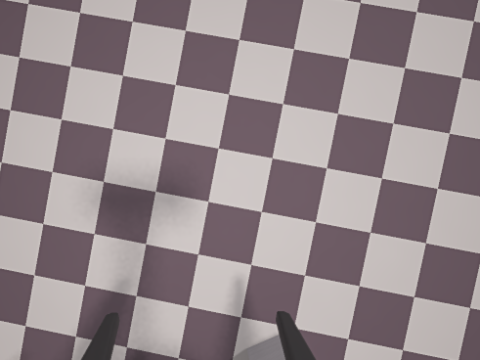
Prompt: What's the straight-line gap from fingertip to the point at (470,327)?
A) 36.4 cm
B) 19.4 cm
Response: B)

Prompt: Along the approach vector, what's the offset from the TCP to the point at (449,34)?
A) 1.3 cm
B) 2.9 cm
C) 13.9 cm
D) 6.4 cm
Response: C)

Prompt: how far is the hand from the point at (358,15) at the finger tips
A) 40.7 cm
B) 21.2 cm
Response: B)

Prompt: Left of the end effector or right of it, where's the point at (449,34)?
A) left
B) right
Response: B)

